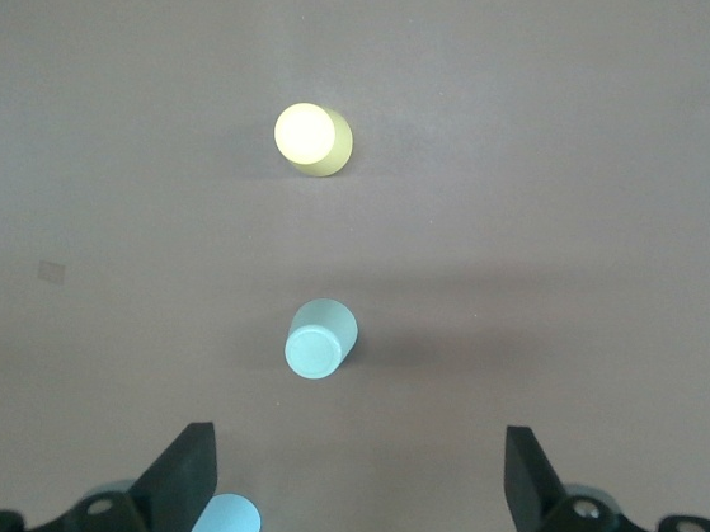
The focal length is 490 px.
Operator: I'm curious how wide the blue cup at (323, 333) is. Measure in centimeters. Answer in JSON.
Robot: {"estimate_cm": 6.7}
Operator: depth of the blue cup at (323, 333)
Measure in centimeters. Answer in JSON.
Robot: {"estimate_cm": 48.4}
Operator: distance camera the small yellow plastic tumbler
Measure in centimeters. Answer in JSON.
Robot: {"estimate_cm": 45.8}
